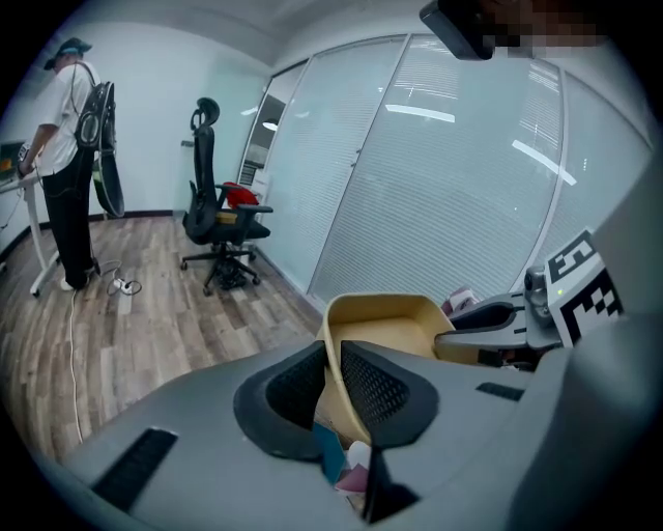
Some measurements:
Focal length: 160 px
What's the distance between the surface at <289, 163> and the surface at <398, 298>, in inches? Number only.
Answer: 57.7
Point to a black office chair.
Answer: <223, 222>
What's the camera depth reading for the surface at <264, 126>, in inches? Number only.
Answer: 69.6
